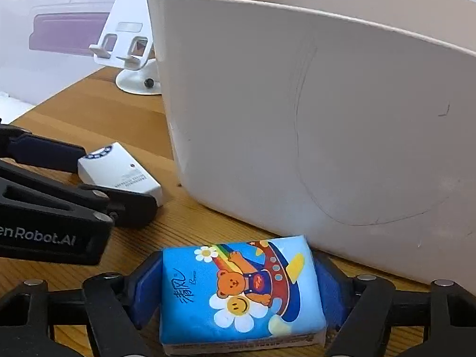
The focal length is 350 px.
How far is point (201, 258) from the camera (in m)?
0.130
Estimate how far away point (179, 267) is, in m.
0.127
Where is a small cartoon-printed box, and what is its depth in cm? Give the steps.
Location: (241, 295)
Endpoints: (161, 302), (318, 289)
Apparent span = sqrt((318 - 161)^2 + (302 - 289)^2) = 158 px
Actual span: about 5.6 cm
Depth = focal length * actual span / apparent span = 350 * 5.6 / 158 = 12.4 cm
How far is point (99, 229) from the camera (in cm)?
12.0
